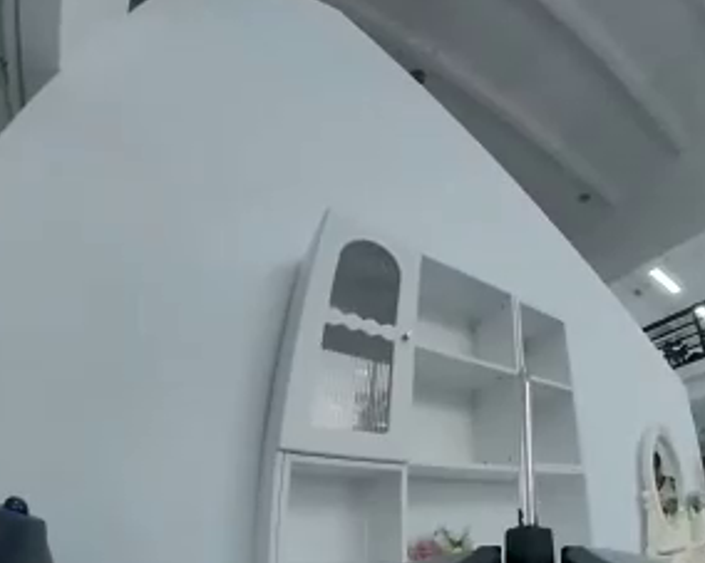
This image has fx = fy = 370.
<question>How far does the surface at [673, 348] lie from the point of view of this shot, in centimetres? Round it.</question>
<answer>Its depth is about 344 cm.</answer>
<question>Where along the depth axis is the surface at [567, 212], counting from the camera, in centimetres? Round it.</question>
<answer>476 cm.</answer>
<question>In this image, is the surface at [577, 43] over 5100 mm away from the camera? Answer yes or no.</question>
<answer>no</answer>
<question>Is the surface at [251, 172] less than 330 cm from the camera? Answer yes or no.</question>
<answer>yes</answer>
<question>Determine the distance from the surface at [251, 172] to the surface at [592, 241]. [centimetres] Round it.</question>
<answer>Just about 515 cm.</answer>
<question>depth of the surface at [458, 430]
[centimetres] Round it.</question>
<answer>115 cm.</answer>
